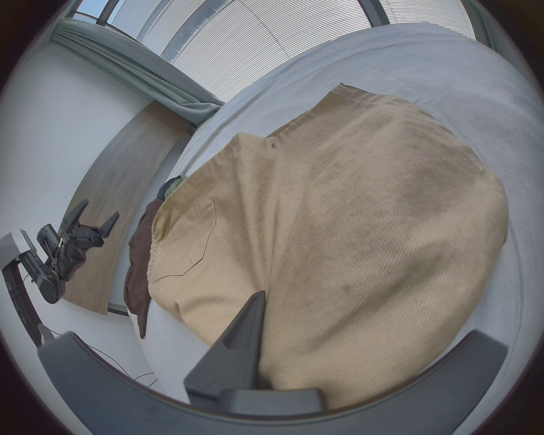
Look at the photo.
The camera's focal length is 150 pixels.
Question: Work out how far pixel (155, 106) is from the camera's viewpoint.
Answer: roughly 79.4 centimetres

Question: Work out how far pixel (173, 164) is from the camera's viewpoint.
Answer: roughly 91.2 centimetres

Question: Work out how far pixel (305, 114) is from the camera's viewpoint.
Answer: roughly 19.3 centimetres

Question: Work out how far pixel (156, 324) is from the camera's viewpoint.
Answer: roughly 22.3 centimetres

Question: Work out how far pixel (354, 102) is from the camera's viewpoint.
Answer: roughly 15.2 centimetres

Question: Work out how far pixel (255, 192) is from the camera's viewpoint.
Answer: roughly 17.3 centimetres

